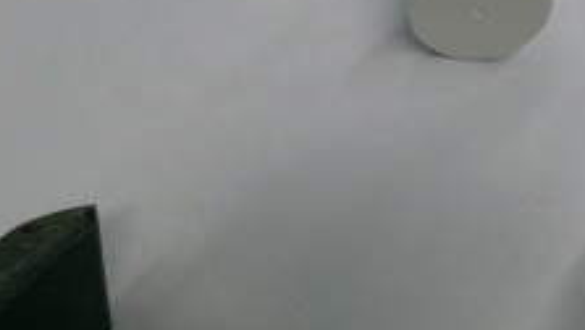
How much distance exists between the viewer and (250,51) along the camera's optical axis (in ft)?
0.422

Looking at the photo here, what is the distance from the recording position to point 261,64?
127 mm

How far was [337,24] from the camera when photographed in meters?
0.131

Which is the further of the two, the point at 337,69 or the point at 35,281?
the point at 337,69

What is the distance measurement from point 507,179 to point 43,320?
0.085 meters

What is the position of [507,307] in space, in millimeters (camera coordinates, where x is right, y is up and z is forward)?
(38, -25, 99)

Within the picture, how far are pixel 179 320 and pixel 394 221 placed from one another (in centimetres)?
4.4

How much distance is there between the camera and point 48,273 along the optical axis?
7.0cm

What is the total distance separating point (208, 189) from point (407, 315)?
4.5 centimetres

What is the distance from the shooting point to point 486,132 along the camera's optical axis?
4.56 inches

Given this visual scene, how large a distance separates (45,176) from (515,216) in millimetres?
93

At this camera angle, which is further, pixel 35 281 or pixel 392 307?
pixel 392 307

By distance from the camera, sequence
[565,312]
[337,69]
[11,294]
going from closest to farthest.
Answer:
[11,294] → [565,312] → [337,69]

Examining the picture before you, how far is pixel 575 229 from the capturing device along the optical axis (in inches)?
4.13

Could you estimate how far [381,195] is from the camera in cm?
11.0

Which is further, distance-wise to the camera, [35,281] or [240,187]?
[240,187]

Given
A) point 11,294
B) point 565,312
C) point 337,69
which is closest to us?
point 11,294

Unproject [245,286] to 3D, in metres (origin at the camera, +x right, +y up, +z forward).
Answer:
(-0.008, -0.022, 0.103)

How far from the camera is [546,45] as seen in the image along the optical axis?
0.412 ft

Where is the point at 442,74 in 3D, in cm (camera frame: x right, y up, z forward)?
(3.3, 2.0, 12.3)

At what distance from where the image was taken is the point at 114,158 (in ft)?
0.385

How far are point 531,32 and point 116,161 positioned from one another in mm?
87
